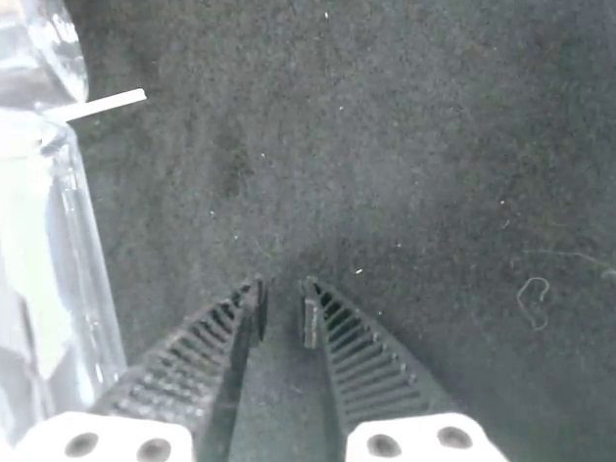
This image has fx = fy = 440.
What's the camera depth reading for the bottle seen at (44,252)?
Answer: about 0.154 meters
Would you say the surface at (166,394) lies more than 0.04 meters from where the camera is? Answer yes or no.
Answer: yes
What's the 3D distance the surface at (288,450) to the surface at (295,248)?
Answer: about 0.071 meters
Estimate the distance that separates the bottle seen at (44,252) and the surface at (492,197).
Answer: about 0.154 meters
How far back from the lens is the surface at (492,197)?
Answer: about 0.148 meters
